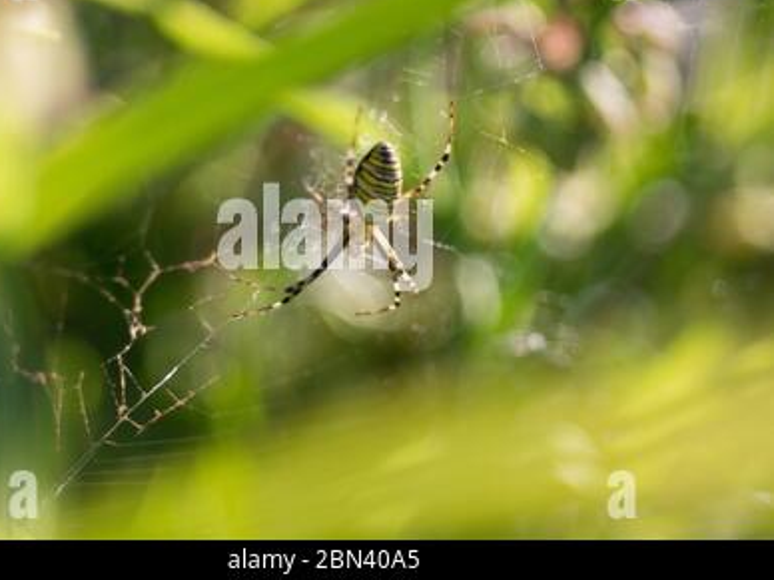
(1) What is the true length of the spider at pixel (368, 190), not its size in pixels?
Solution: Roughly 4.4 cm.
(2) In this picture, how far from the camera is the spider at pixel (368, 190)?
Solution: Roughly 27.3 cm.
